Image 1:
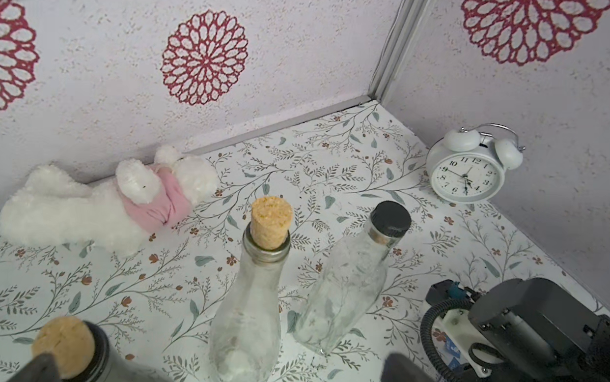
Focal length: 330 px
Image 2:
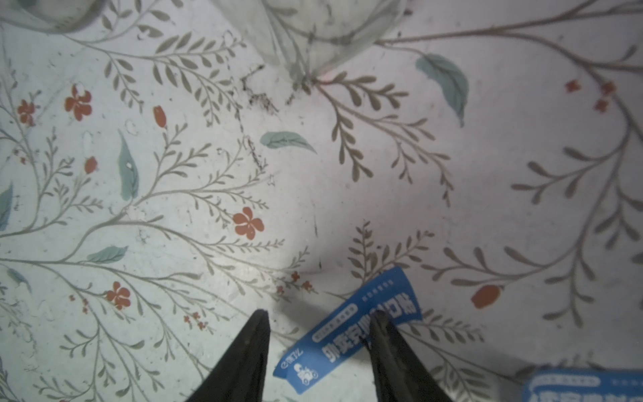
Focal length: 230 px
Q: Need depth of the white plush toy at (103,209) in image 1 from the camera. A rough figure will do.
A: 41 centimeters.
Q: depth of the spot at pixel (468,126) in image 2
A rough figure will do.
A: 8 centimeters.
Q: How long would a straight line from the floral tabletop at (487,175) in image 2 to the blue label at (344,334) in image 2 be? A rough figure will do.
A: 9 centimeters.
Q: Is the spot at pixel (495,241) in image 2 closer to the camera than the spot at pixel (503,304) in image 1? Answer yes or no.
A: Yes.
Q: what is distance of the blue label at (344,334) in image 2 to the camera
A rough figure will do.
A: 10 centimeters.
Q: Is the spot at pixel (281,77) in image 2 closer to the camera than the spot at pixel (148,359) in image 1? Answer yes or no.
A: Yes.
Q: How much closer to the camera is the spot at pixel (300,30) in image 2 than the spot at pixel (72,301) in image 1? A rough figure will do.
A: 33 centimeters.
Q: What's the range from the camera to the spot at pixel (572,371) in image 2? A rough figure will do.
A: 9 centimeters.
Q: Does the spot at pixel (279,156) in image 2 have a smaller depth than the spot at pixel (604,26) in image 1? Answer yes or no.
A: Yes.
